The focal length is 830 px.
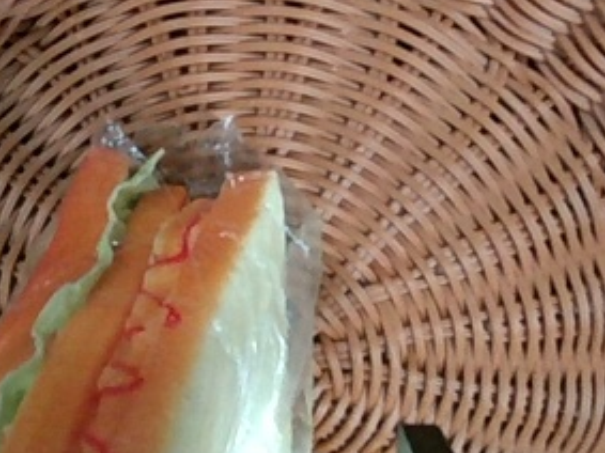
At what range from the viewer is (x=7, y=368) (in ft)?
0.506

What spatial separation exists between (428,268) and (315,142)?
0.045 meters

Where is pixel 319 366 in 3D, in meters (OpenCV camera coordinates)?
(0.004, 0.038, 0.232)

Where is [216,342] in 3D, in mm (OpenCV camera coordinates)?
(-17, 22, 159)

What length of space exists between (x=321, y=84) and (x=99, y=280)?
8.3 cm

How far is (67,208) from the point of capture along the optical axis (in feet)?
0.631

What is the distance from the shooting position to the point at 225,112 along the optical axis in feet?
0.718

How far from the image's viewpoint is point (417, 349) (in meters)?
0.231

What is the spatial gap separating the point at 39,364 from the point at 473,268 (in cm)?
12.0

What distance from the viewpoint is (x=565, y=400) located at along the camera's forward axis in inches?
9.34

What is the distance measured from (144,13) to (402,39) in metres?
0.069

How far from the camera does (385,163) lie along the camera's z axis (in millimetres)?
222

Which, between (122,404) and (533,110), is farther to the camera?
(533,110)

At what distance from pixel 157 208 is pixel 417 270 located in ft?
0.243

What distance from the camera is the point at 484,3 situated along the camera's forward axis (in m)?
0.213

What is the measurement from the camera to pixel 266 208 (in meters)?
0.191

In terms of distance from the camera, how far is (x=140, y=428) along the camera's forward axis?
138 millimetres

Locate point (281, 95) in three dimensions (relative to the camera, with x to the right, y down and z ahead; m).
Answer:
(-0.006, -0.035, 0.220)

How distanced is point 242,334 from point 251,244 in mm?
22

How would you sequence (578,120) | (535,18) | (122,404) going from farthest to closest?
(578,120)
(535,18)
(122,404)

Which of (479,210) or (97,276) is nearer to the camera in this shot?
(97,276)

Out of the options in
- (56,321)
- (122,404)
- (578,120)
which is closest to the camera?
(122,404)
